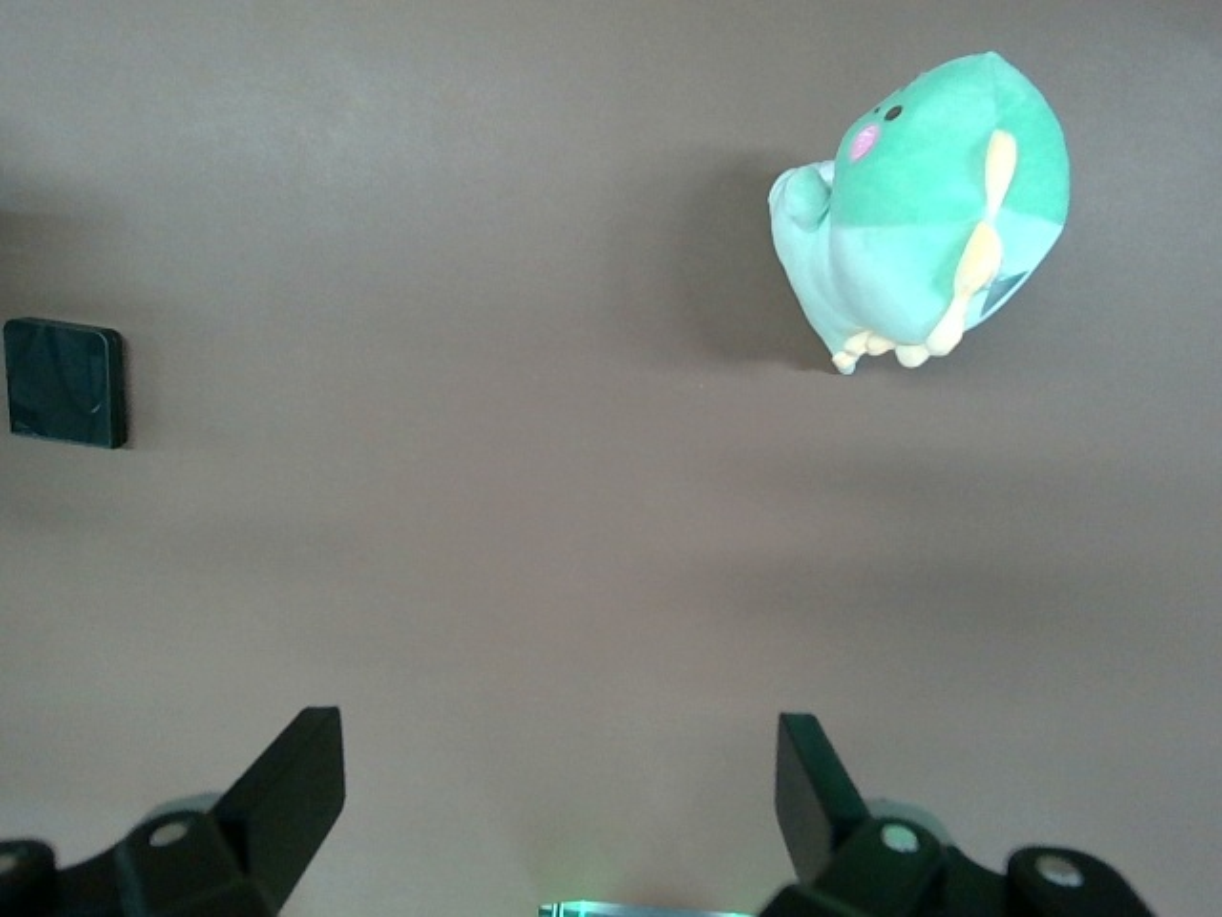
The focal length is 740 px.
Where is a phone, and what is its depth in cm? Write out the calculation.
Location: (65, 383)
Endpoints: (64, 321), (64, 440)
Span in pixels = 440 − 321 = 119 px
True span ≈ 8.4 cm
Depth = focal length × true span / span in pixels = 740 × 8.4 / 119 = 52.2 cm
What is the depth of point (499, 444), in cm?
53.1
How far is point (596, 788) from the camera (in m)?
0.604
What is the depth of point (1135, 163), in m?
0.474
